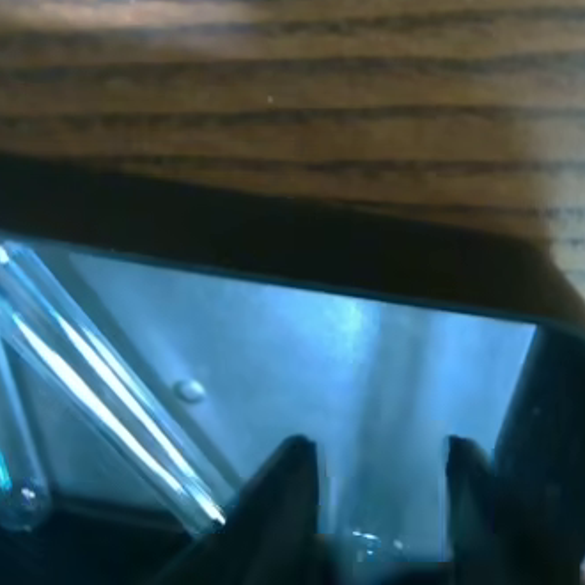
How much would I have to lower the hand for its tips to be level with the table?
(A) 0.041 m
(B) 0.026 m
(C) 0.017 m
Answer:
(A)
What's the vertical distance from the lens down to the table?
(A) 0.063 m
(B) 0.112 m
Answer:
(B)
